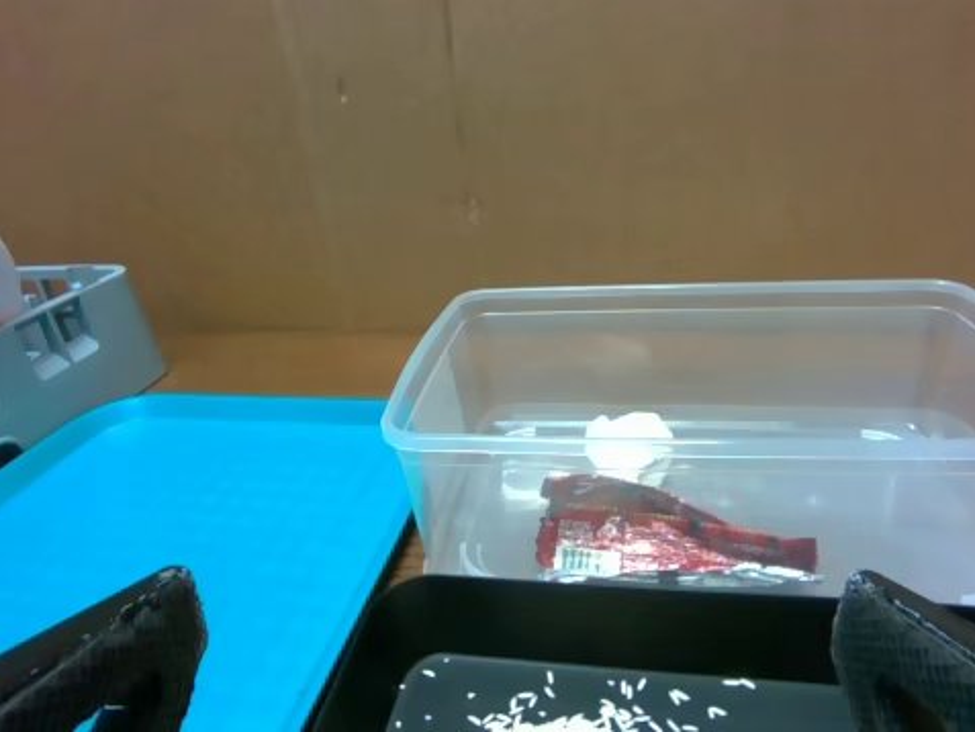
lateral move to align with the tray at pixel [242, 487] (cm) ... left 18.4
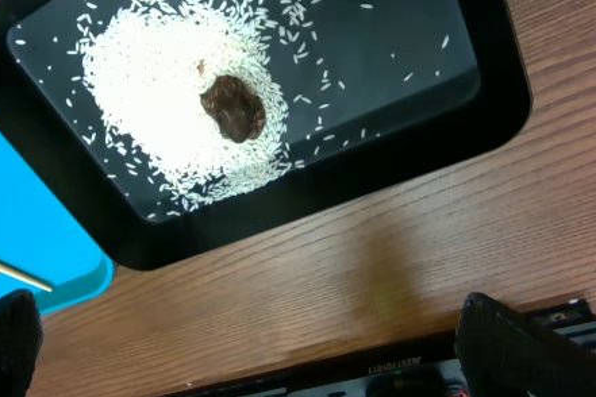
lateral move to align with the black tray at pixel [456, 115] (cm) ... right 12.3
